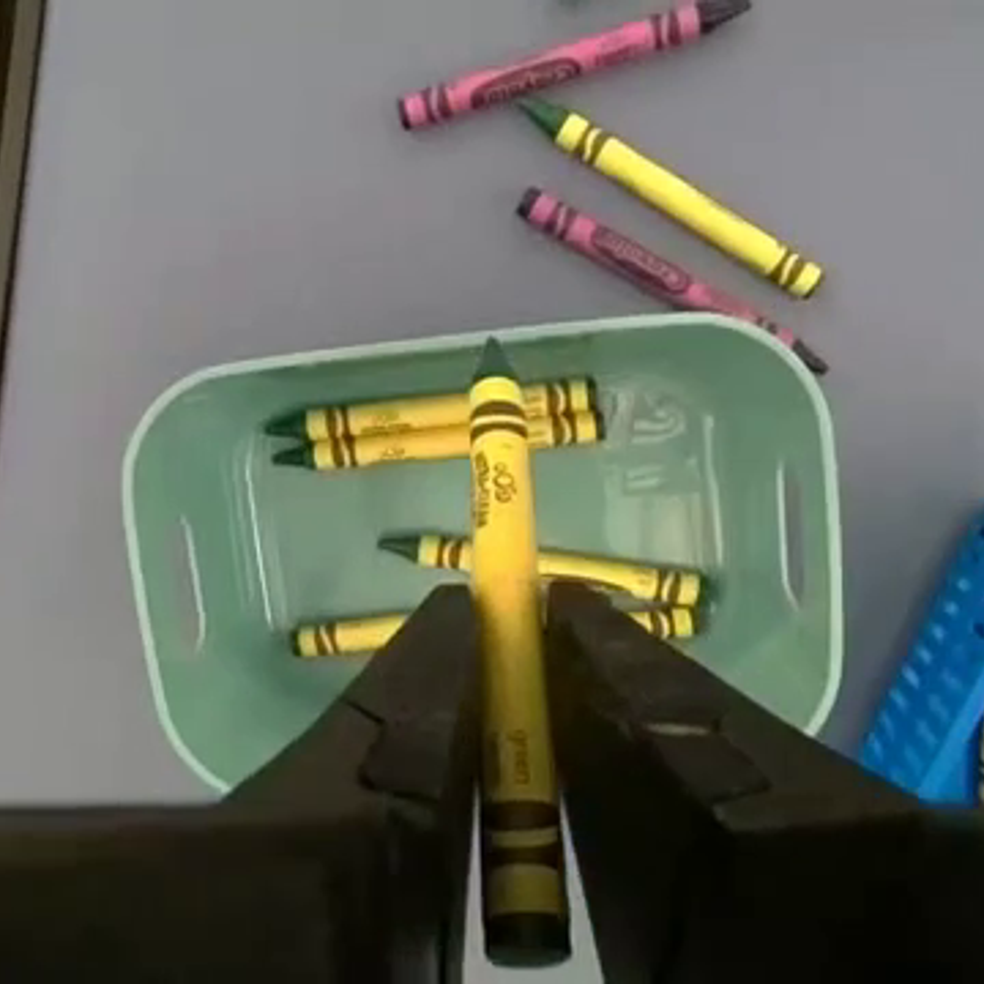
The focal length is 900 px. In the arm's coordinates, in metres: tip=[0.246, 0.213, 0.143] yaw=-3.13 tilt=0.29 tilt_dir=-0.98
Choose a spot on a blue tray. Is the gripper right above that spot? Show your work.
Blue tray: at (933, 714)
Going straight down, the gripper lands at: (547, 494)
Gap right in the image ≈ 0.091 m
Gap up in the image ≈ -0.046 m
Image right, in the arm's axes = (cos(yaw), sin(yaw)) = (cos(-3.13), sin(-3.13)) = (-1.000, -0.012)
Image up, in the arm's axes = (-sin(yaw), cos(yaw)) = (0.012, -1.000)
Move = gap right · image right + gap up · image up = 0.091 · (-1.000, -0.012) + (-0.046) · (0.012, -1.000) = (-0.092, 0.045) m
Target = tip + move = (0.246, 0.213) + (-0.092, 0.045) = (0.154, 0.258) m
Distance to move = √((-0.092)² + 0.045²) = 0.102 m
Lined up (within 0.02 m)? 0.102 ≥ 0.02, so no
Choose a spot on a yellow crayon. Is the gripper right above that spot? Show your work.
Yellow crayon: at (684, 203)
Going straight down, the gripper lands at: (547, 494)
Gap right in the image ≈ 0.034 m
Gap up in the image ≈ 0.077 m
Image right, in the arm's axes = (cos(yaw), sin(yaw)) = (cos(-3.13), sin(-3.13)) = (-1.000, -0.012)
Image up, in the arm's axes = (-sin(yaw), cos(yaw)) = (0.012, -1.000)
Move = gap right · image right + gap up · image up = 0.034 · (-1.000, -0.012) + 0.077 · (0.012, -1.000) = (-0.033, -0.077) m
Target = tip + move = (0.246, 0.213) + (-0.033, -0.077) = (0.213, 0.136) m
Distance to move = √((-0.033)² + (-0.077)²) = 0.084 m
Lined up (within 0.02 m)? 0.084 ≥ 0.02, so no
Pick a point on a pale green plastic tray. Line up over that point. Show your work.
Pale green plastic tray: at (703, 487)
Going straight down, the gripper lands at: (547, 494)
Gap right in the image ≈ 0.042 m
Gap up in the image ≈ 0.003 m
Image right, in the arm's axes = (cos(yaw), sin(yaw)) = (cos(-3.13), sin(-3.13)) = (-1.000, -0.012)
Image up, in the arm's axes = (-sin(yaw), cos(yaw)) = (0.012, -1.000)
Move = gap right · image right + gap up · image up = 0.042 · (-1.000, -0.012) + 0.003 · (0.012, -1.000) = (-0.042, -0.004) m
Target = tip + move = (0.246, 0.213) + (-0.042, -0.004) = (0.204, 0.209) m
Distance to move = √((-0.042)² + (-0.004)²) = 0.042 m
Lined up before moving (within 0.02 m)? 0.042 ≥ 0.02, so no
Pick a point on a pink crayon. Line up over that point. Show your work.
Pink crayon: at (610, 250)
Going straight down, the gripper lands at: (547, 494)
Gap right in the image ≈ 0.015 m
Gap up in the image ≈ 0.065 m
Image right, in the arm's axes = (cos(yaw), sin(yaw)) = (cos(-3.13), sin(-3.13)) = (-1.000, -0.012)
Image up, in the arm's axes = (-sin(yaw), cos(yaw)) = (0.012, -1.000)
Move = gap right · image right + gap up · image up = 0.015 · (-1.000, -0.012) + 0.065 · (0.012, -1.000) = (-0.014, -0.065) m
Target = tip + move = (0.246, 0.213) + (-0.014, -0.065) = (0.232, 0.148) m
Distance to move = √((-0.014)² + (-0.065)²) = 0.066 m
Lined up before moving (within 0.02 m)? 0.066 ≥ 0.02, so no
